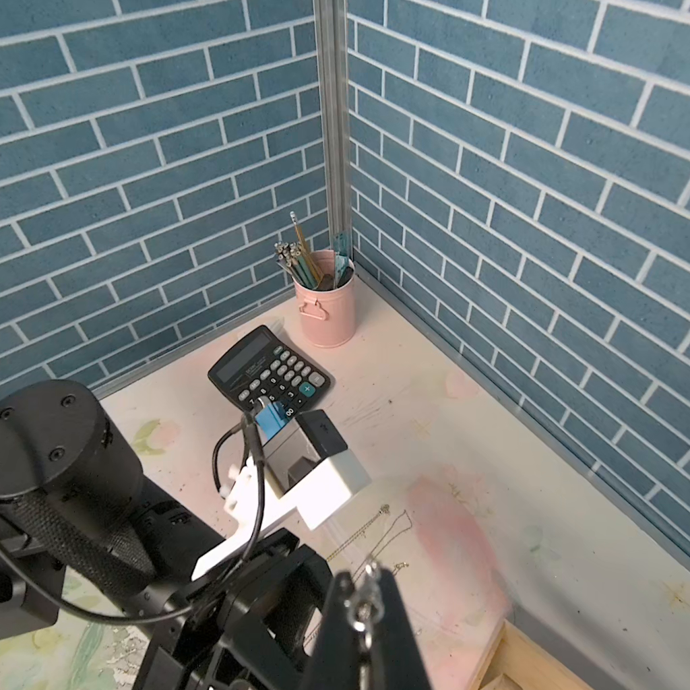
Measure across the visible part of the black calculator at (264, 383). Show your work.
Real span: about 11.2 cm
Endpoints: (244, 409), (292, 349)
Span in pixels = sqrt((292 - 244)^2 + (409 - 349)^2) = 77 px
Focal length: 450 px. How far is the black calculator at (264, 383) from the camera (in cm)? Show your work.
Distance from the camera = focal length * real span / span in pixels = 450 * 11.2 / 77 = 65.5 cm
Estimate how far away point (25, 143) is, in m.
0.504
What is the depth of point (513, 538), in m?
0.549
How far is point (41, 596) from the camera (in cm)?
25.5
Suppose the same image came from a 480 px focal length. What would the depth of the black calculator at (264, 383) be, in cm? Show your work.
Distance from the camera = focal length * real span / span in pixels = 480 * 11.2 / 77 = 69.8 cm
